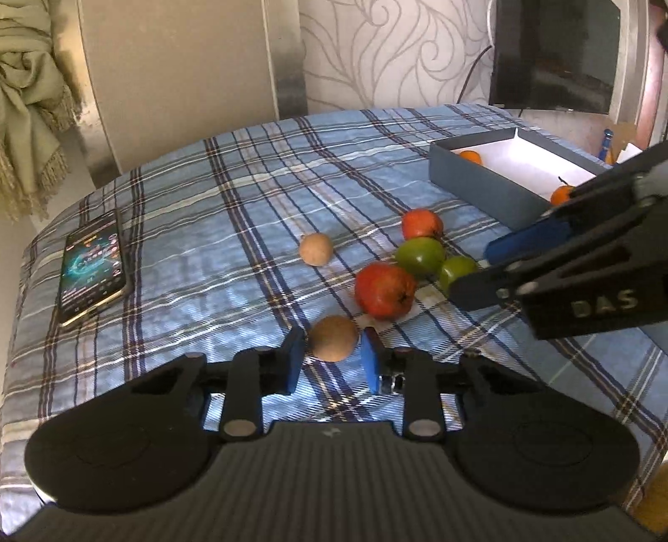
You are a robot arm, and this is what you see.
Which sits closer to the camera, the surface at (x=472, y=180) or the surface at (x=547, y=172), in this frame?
The surface at (x=472, y=180).
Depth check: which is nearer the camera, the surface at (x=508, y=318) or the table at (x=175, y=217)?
The surface at (x=508, y=318).
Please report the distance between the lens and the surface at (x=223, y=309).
Roughly 19.8 centimeters.
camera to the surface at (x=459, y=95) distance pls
Roughly 66.1 centimeters.
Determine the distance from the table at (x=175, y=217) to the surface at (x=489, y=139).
Roughly 37.2 centimeters.
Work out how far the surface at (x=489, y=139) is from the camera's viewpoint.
Roughly 32.7 centimeters.
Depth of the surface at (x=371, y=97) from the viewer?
Roughly 59.2 centimeters.
